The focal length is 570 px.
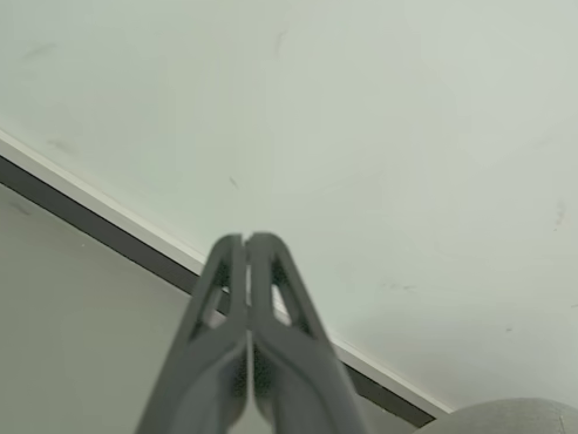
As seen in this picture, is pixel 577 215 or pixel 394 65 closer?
pixel 394 65

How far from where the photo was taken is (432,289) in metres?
0.845

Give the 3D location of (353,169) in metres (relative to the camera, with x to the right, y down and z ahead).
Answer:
(0.080, -0.060, 0.723)

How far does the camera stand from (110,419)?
627mm

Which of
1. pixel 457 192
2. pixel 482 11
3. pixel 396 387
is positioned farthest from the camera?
pixel 396 387

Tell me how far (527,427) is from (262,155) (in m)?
0.422

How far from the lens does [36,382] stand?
0.590m

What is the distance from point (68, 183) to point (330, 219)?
1.136 ft

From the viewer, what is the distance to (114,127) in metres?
0.682

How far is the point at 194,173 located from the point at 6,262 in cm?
25.3

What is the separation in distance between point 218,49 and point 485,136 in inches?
13.02

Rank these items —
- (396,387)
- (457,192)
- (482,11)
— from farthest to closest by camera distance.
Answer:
(396,387), (457,192), (482,11)

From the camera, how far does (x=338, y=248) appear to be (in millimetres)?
798

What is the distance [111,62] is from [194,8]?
0.378ft

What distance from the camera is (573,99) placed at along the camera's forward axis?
0.671m

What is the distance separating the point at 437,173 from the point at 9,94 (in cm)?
53.0

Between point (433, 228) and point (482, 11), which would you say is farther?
point (433, 228)

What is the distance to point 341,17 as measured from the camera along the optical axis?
0.609 meters

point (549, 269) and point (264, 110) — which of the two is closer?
point (264, 110)

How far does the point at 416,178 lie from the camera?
733mm

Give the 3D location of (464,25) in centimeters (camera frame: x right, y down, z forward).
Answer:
(18.5, -20.4, 61.8)

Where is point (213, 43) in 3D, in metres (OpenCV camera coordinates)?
(-0.083, -0.192, 0.622)

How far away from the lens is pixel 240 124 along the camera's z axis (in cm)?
68.4
